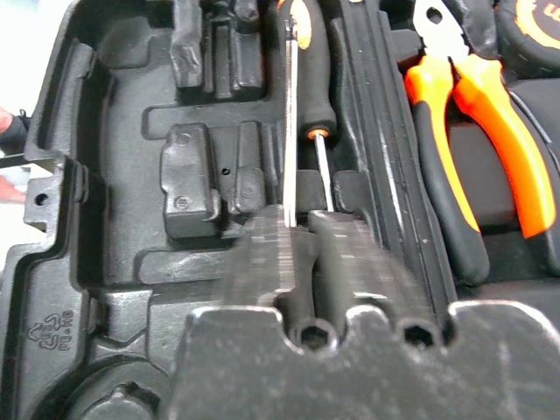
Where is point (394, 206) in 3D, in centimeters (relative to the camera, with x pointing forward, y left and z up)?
(13.4, -4.4, 0.0)

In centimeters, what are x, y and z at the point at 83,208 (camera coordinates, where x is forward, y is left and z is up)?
(14.0, 7.9, -0.1)

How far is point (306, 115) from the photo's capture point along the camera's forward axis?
15.2 cm

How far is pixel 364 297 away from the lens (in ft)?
0.206

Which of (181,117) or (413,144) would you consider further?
(181,117)

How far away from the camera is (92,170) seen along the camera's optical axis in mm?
155

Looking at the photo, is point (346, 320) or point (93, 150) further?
point (93, 150)

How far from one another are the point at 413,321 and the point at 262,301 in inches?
0.97

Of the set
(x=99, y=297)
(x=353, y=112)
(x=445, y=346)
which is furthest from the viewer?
(x=353, y=112)

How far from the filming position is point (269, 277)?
0.065 m

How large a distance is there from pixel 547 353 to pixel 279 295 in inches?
1.52

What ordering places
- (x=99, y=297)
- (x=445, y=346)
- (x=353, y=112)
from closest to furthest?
(x=445, y=346), (x=99, y=297), (x=353, y=112)

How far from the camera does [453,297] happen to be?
12.1cm

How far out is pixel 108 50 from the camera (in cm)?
18.2

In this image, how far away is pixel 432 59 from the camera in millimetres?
163

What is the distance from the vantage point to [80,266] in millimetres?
131

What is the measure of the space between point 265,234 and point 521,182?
121 mm

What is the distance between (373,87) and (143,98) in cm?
11.3

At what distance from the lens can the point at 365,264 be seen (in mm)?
70

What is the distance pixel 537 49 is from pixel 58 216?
0.220 m

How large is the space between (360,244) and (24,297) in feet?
0.398

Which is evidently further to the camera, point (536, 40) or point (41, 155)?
point (536, 40)

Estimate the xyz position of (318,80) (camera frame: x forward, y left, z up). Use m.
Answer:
(0.158, -0.018, 0.057)
